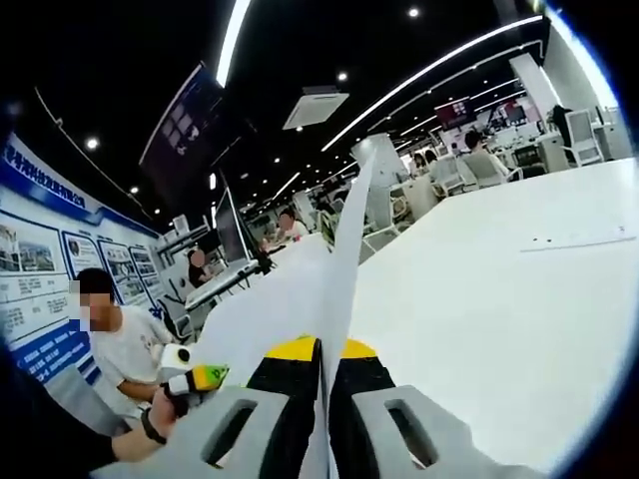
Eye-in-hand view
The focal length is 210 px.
Is the spot at pixel 251,270 or the spot at pixel 288,121 the nearer one? Answer: the spot at pixel 251,270
Is the spot at pixel 292,120 or the spot at pixel 164,369 the nearer one? Answer: the spot at pixel 164,369
Is the spot at pixel 449,246 or the spot at pixel 146,289 the nearer one? Answer: the spot at pixel 449,246
Length of the straight line joining the spot at pixel 460,361 and the spot at pixel 449,246? Answer: ~0.334 m
Let me know the depth of the spot at pixel 460,361. Answer: ~0.161 m
